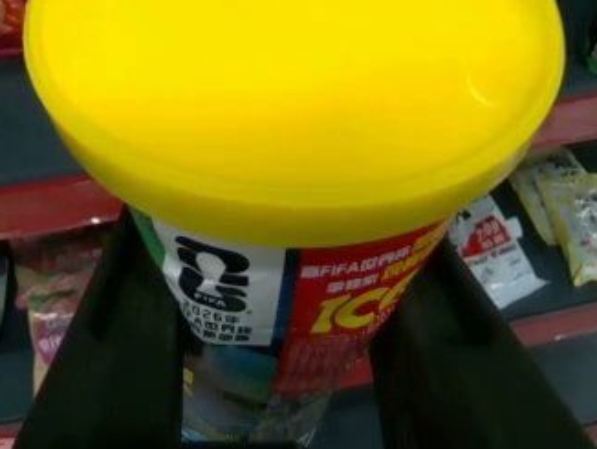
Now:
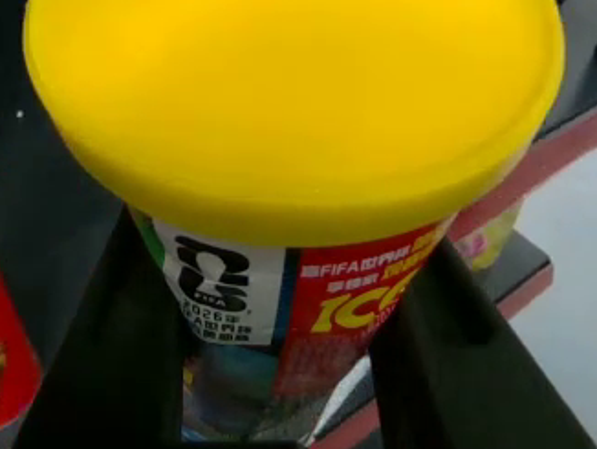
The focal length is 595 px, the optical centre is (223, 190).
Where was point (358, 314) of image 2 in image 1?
on the gripper
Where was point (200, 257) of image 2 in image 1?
on the gripper
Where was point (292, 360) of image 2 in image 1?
on the gripper
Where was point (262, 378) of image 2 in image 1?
on the gripper
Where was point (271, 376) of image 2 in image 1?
on the gripper
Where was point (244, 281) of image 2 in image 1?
on the gripper
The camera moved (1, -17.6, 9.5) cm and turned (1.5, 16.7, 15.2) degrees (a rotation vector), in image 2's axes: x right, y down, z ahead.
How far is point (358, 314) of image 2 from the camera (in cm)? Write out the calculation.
In image 1: it moves with the camera, so can't triangulate
Estimated depth ≈ 7.8 cm
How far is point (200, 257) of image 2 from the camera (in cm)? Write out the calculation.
In image 1: it moves with the camera, so can't triangulate
Estimated depth ≈ 6.8 cm
